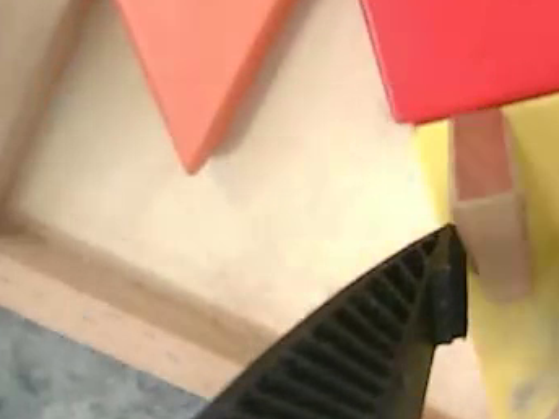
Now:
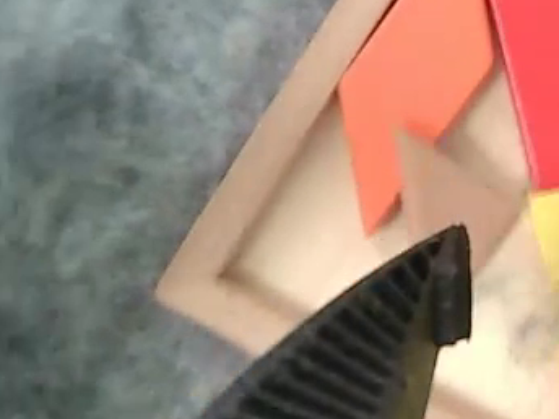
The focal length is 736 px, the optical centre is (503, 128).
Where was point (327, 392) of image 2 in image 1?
on the gripper
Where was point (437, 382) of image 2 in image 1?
hidden
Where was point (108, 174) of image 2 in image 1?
out of view
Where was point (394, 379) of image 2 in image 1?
on the gripper
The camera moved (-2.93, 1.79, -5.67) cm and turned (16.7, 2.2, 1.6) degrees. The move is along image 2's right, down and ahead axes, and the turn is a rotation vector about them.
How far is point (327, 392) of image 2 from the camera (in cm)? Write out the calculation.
Match in image 1: it moves with the camera, so can't triangulate
Estimated depth ≈ 9.0 cm
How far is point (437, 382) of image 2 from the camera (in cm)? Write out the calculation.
Match in image 1: hidden, so can't triangulate
Estimated depth ≈ 17.3 cm
